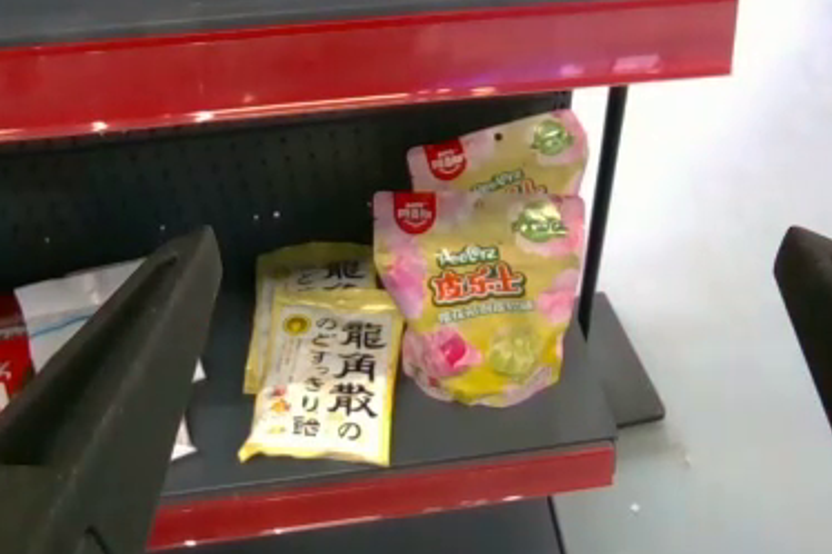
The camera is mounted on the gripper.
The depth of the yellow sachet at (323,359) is 0.70 m.
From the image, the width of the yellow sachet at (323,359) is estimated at 0.12 m.
